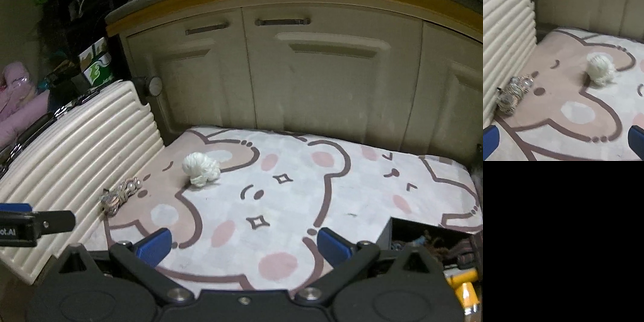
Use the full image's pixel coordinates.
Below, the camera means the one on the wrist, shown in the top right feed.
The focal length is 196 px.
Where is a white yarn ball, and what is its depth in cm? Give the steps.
Position in the image: (601, 69)
Endpoints: (598, 86), (602, 53)
Size in pixels = √((602 − 598)² + (86 − 53)²) = 33 px
Physical size ≈ 6.8 cm
Distance = focal length × physical size / size in pixels = 196 × 6.8 / 33 = 40.4 cm
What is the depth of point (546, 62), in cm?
45.7
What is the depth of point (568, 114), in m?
0.358
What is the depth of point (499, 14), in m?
0.308
